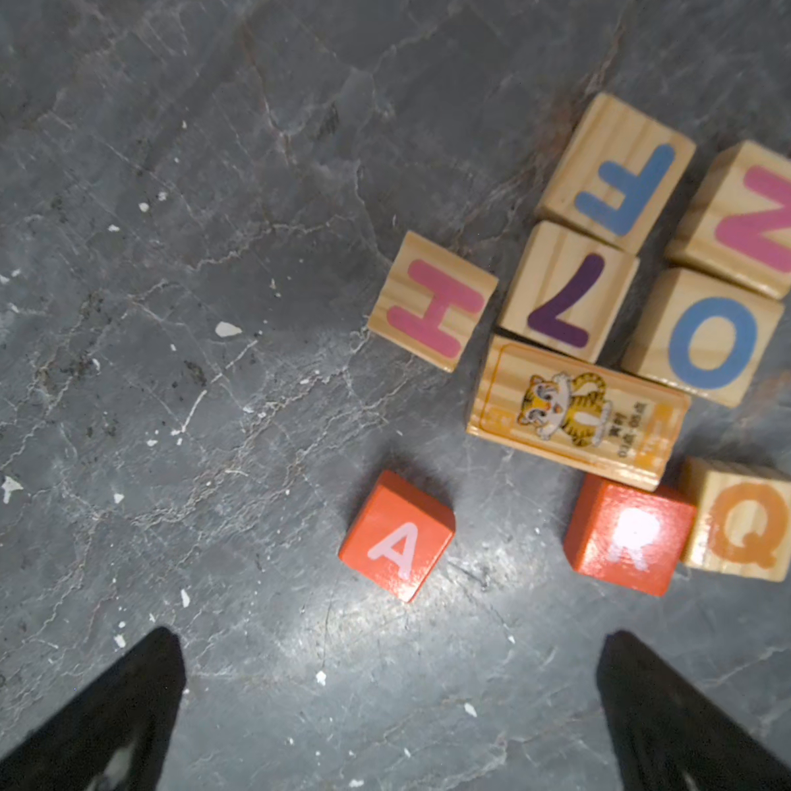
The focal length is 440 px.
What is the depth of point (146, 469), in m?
0.17
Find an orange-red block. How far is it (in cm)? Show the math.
Pixel: (629, 525)
Opposite edges: (612, 583), (641, 490)
Span in pixels = sqrt((641 - 612)^2 + (583 - 490)^2) = 97 px
Physical span ≈ 2.9 cm
Distance = focal length * physical span / span in pixels = 440 * 2.9 / 97 = 13.2 cm
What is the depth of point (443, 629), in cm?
16.7
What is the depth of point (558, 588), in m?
0.16
